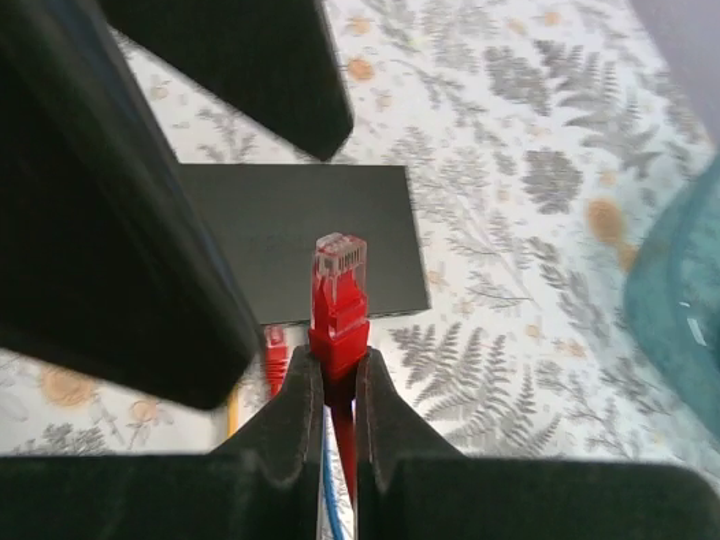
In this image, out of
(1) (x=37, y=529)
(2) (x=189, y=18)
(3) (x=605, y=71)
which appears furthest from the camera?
(3) (x=605, y=71)

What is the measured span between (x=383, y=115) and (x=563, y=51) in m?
0.203

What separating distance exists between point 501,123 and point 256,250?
24.0 cm

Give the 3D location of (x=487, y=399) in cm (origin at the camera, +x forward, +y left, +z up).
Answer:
(37.4, -8.9, -9.1)

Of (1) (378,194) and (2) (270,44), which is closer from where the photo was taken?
(2) (270,44)

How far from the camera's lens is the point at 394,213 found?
355 millimetres

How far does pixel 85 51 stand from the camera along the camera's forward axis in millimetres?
40

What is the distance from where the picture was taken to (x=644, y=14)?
1.786 ft

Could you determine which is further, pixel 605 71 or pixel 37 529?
pixel 605 71

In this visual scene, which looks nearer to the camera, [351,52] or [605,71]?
[351,52]

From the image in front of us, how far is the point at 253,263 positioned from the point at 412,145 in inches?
6.38

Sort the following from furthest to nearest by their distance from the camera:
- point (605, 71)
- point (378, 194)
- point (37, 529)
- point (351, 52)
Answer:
point (605, 71) > point (351, 52) > point (378, 194) > point (37, 529)

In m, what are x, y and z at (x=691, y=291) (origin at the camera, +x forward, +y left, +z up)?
(0.472, -0.290, -0.019)

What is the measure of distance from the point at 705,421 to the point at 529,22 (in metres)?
0.363

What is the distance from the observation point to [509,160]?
43.5 cm

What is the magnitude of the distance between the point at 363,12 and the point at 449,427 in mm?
314

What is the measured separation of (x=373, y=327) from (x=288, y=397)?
0.834 feet

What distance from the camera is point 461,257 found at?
39.5 centimetres

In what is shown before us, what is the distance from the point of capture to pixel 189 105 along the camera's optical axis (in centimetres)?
35.0

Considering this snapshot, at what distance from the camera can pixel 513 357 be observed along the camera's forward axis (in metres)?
0.390

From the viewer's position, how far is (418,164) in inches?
15.83

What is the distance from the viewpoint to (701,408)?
0.402 m

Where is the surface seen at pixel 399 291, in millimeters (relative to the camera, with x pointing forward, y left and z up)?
(342, -25, -14)
